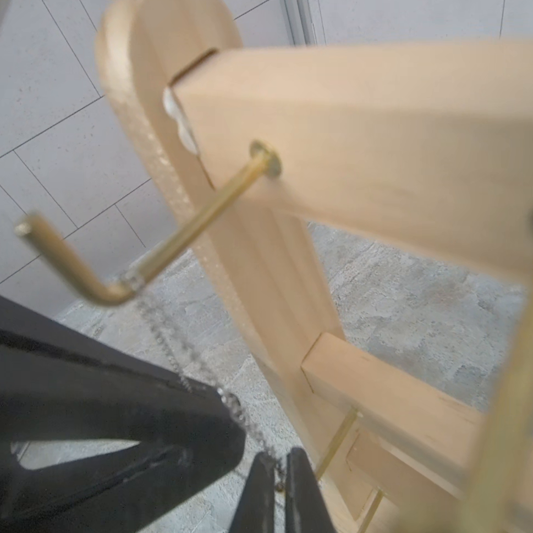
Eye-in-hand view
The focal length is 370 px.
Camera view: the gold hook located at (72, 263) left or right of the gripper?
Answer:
left
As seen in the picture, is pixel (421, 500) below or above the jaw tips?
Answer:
below
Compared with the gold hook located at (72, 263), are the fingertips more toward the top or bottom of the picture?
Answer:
bottom
